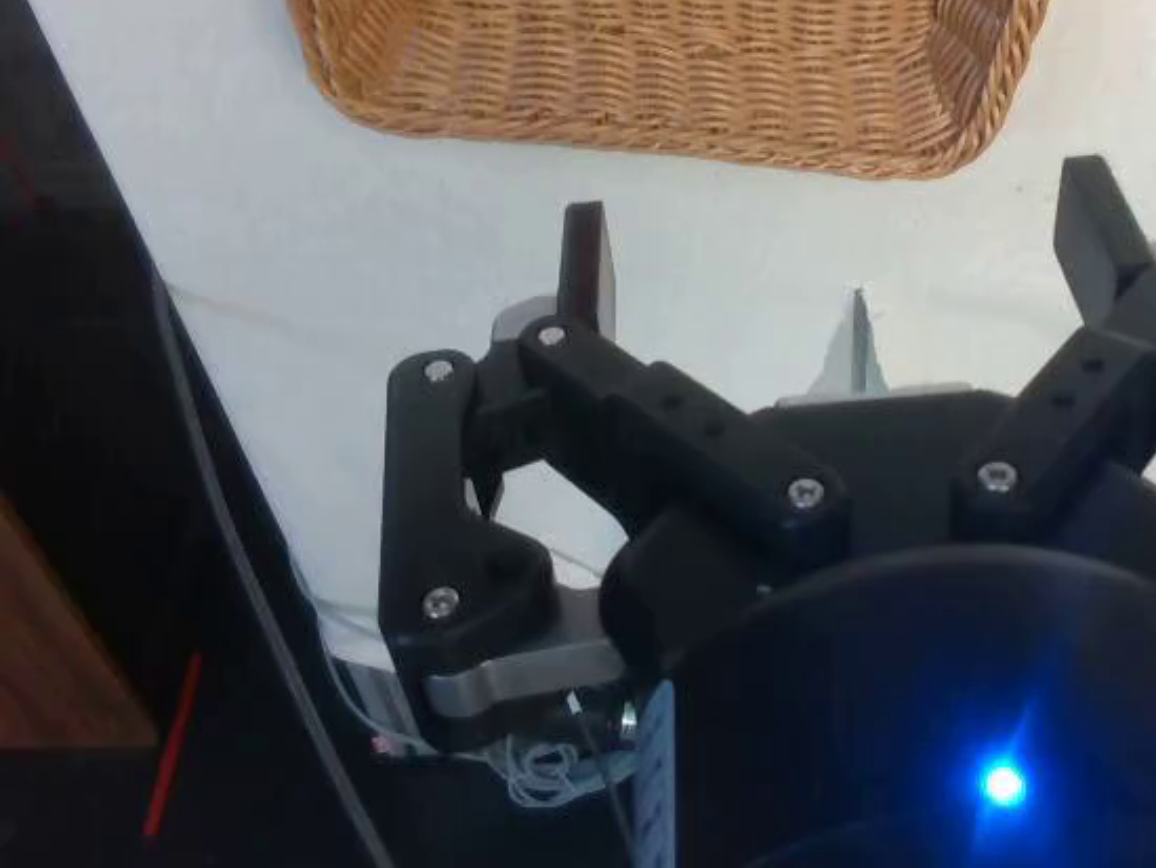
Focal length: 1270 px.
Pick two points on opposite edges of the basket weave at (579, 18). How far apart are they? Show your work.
Physical span ≈ 29.9 cm
Endpoints: (295, 18), (1041, 18)
Span in pixels = 1041 − 295 = 746 px
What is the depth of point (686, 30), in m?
0.574
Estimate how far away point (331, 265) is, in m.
0.693
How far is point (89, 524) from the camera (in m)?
1.284
